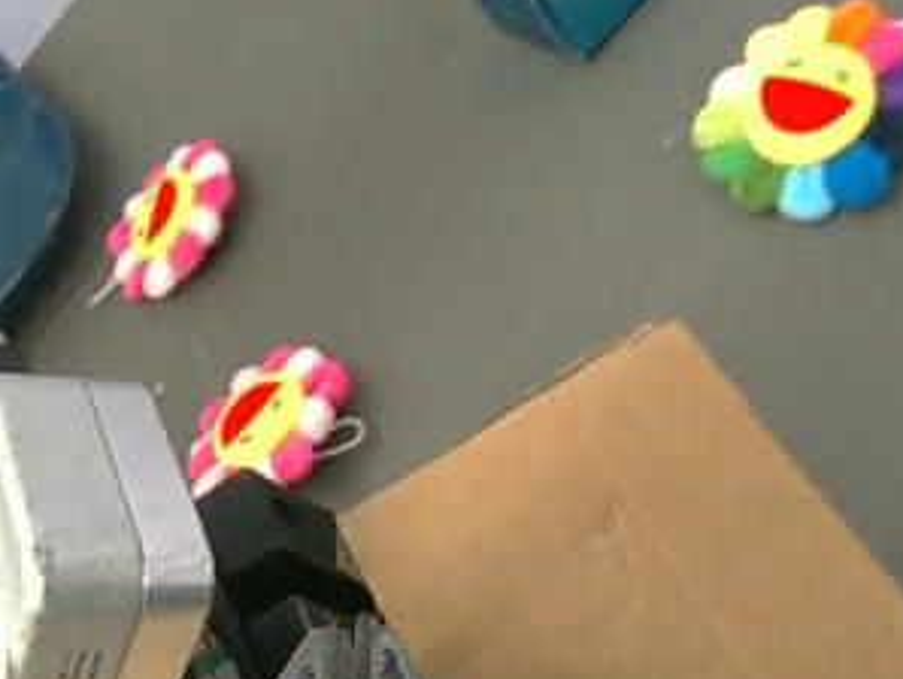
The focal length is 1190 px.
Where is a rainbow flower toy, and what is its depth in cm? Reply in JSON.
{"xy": [804, 131], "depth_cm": 36.5}
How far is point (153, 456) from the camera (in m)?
0.16
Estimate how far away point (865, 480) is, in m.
0.34
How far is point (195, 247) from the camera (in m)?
0.47
